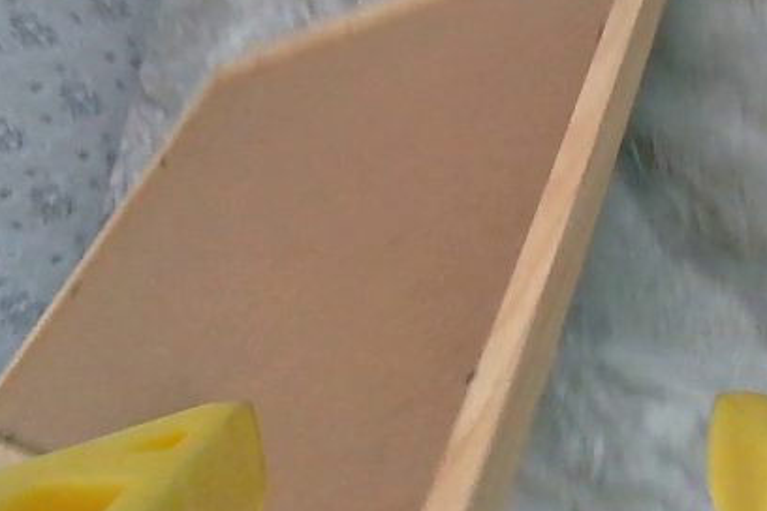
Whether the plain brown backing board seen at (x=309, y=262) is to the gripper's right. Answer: no
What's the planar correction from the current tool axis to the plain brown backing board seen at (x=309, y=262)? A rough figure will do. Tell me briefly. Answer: It's 8 centimeters to the left and 12 centimeters down.
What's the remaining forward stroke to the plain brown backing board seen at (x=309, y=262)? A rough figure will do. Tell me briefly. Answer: Around 23 centimeters to go.
